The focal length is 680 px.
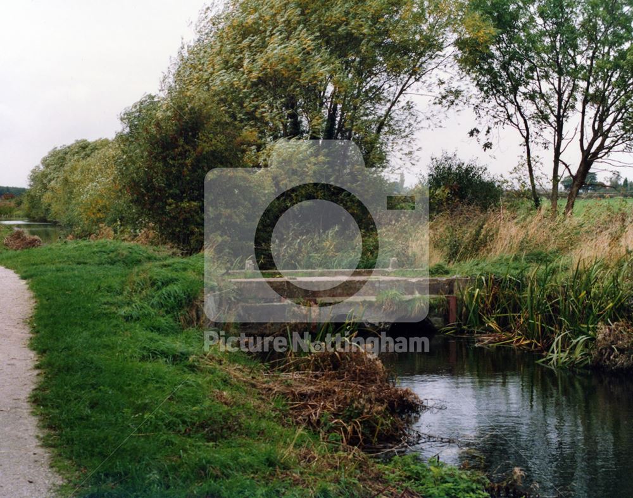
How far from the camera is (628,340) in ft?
31.2

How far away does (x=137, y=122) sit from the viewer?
14.9 m

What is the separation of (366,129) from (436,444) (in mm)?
14121

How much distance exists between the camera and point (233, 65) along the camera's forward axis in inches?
719

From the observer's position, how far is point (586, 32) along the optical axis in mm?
22516

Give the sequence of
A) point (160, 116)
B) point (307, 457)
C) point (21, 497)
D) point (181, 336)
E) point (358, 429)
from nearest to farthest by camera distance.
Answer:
point (21, 497)
point (307, 457)
point (358, 429)
point (181, 336)
point (160, 116)

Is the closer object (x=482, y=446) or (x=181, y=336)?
(x=482, y=446)

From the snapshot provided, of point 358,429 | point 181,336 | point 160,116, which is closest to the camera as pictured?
point 358,429

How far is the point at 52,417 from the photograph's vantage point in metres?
5.12

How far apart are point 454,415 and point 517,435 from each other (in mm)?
746

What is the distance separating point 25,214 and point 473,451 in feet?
144

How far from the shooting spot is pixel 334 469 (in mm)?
5141

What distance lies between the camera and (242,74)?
703 inches

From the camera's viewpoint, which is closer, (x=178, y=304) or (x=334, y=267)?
(x=178, y=304)

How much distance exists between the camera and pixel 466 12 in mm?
20453

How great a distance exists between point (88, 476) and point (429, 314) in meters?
8.48

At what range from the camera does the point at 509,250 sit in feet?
42.8

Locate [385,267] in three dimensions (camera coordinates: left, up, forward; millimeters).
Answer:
(-1423, -380, 14125)

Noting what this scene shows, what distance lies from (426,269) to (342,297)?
2.33 metres

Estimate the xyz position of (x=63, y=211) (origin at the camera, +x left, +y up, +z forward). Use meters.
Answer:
(11.00, 1.62, 29.64)

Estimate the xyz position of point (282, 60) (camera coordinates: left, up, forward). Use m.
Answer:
(0.88, 4.81, 17.39)

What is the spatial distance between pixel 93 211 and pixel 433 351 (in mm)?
11615
